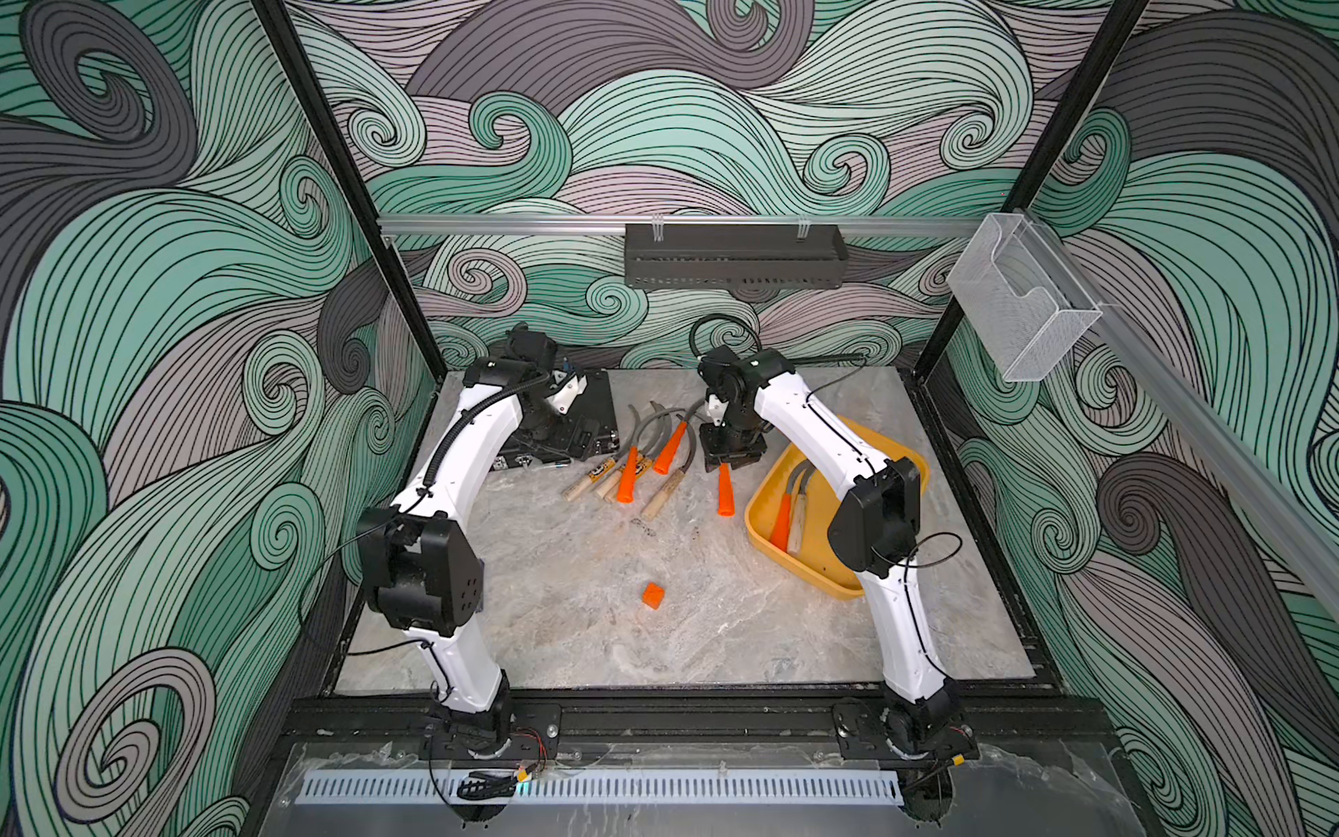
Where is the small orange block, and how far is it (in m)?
(653, 595), 0.864 m
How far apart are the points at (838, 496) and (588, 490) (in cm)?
55.5
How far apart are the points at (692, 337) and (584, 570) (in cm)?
45.9
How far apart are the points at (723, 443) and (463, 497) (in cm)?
43.3
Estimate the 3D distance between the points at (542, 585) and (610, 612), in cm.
13.2
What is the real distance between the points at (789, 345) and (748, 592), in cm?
60.5
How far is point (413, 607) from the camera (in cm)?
48.7
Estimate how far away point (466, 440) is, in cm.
53.8
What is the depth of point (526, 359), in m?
0.683
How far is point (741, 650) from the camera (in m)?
0.828
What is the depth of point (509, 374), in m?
0.608
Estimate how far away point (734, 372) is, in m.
0.694
